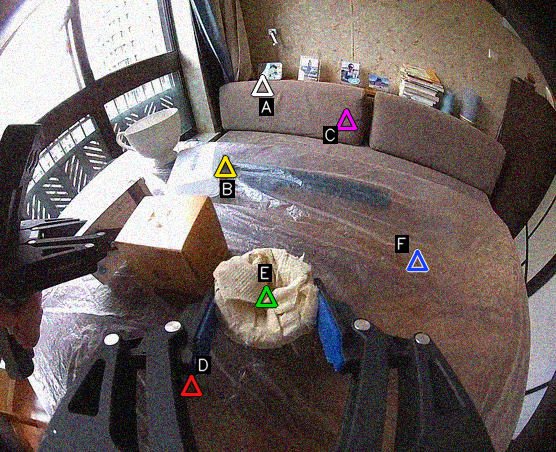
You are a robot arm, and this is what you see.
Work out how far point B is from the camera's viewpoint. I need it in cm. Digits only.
25.7
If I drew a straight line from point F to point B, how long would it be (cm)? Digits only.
23.7
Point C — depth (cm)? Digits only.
100.9
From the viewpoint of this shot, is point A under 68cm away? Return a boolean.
false
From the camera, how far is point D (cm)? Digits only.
10.6
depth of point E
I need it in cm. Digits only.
10.3
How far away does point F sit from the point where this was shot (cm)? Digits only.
14.8
